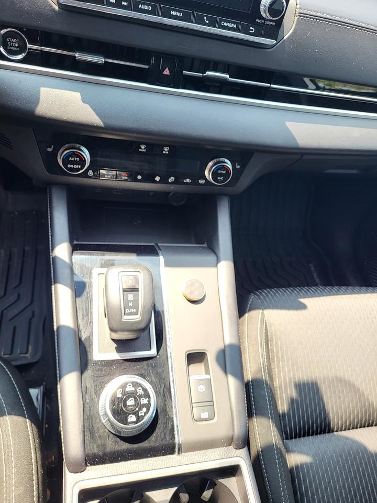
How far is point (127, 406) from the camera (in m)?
0.46
